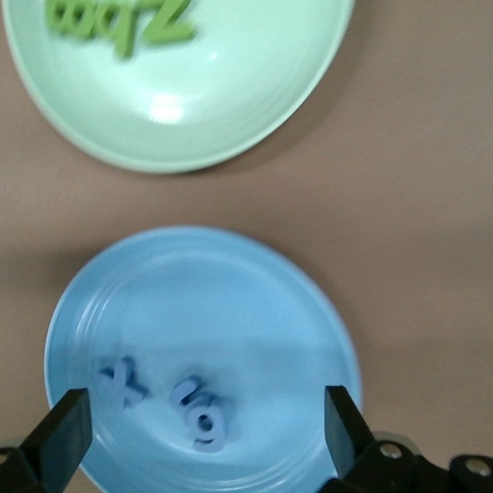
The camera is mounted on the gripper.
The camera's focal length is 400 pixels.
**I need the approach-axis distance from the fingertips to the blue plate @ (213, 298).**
9.2 cm

